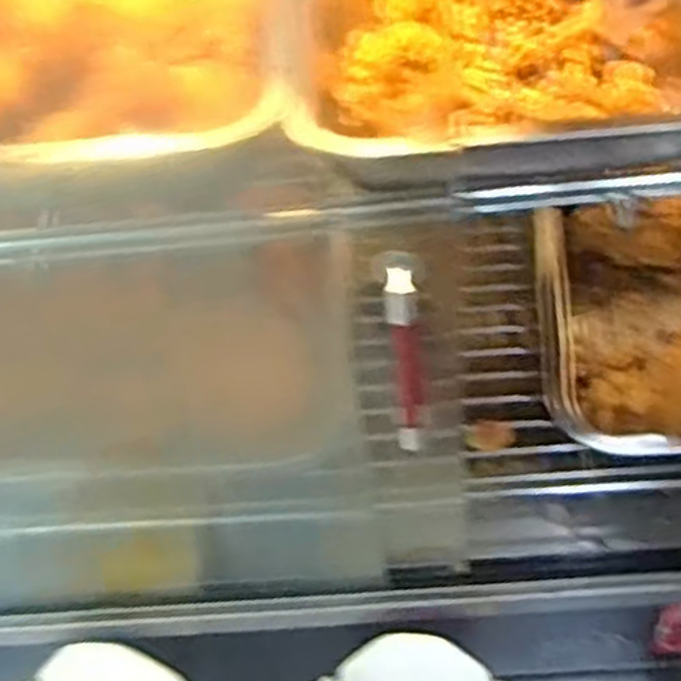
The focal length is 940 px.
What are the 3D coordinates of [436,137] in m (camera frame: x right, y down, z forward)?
(0.044, -0.091, 0.433)

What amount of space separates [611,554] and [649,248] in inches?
8.31

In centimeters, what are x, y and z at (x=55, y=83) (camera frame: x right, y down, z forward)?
(-13.1, -11.8, 46.1)

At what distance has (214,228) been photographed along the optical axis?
45.1cm

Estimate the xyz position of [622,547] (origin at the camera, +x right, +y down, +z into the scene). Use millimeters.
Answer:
(178, 131, 577)

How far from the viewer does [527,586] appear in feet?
1.915

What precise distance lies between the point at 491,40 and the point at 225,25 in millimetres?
143

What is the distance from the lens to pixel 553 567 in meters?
0.584

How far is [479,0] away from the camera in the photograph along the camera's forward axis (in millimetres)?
561

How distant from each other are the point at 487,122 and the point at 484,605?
1.010 feet

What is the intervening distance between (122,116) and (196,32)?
0.083 metres

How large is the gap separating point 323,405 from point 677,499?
0.754ft

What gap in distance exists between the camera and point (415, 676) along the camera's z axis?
600 millimetres

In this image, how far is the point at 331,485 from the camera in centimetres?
57.0

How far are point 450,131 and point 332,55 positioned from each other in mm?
97

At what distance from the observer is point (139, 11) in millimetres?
526

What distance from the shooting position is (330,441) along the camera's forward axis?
0.572 metres

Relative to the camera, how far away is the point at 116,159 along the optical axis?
0.432m
